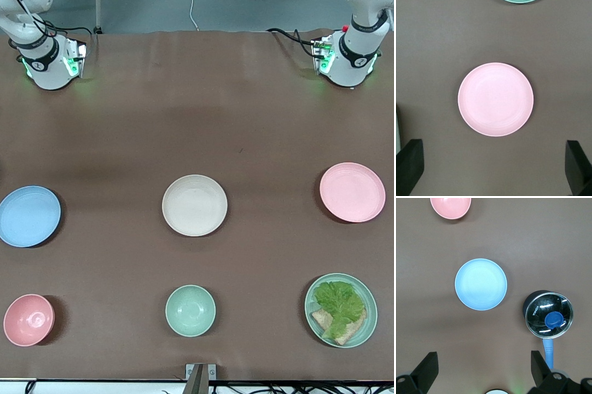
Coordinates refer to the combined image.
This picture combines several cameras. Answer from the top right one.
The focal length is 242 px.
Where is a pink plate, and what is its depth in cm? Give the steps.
Pixel: (495, 99)
Edges: (457, 99), (533, 99)
Size in pixels = 533 − 457 = 76 px
Actual size ≈ 20.0 cm
Distance from the camera = focal length × actual size / size in pixels = 242 × 20.0 / 76 = 63.7 cm
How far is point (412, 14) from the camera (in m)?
0.641
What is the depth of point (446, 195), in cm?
68.4
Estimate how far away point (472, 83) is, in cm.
64.9
